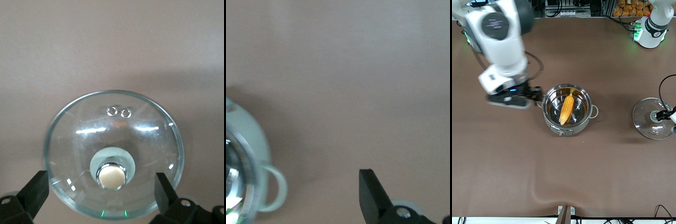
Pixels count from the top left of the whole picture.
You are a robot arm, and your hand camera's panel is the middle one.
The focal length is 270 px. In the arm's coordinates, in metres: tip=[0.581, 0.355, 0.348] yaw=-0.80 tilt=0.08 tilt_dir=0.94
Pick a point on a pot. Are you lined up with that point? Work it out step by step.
Pot: pixel (249, 138)
Going straight down, the gripper lands at: (295, 101)
Error right in the picture ≈ -0.066 m
Error up in the picture ≈ -0.041 m
Picture right, in the arm's axes = (cos(yaw), sin(yaw)) = (cos(-0.80), sin(-0.80)) = (0.697, -0.717)
Picture up, in the arm's axes = (-sin(yaw), cos(yaw)) = (0.717, 0.697)
Move = error right * picture right + error up * picture up = -0.066 * (0.697, -0.717) + (-0.041) * (0.717, 0.697) = (-0.075, 0.019) m
Target = tip + move = (0.581, 0.355) + (-0.075, 0.019) = (0.506, 0.374) m
Length of the move = sqrt((-0.075)^2 + 0.019^2) = 0.077 m
Lined up (within 0.02 m)? 0.077 >= 0.02, so no
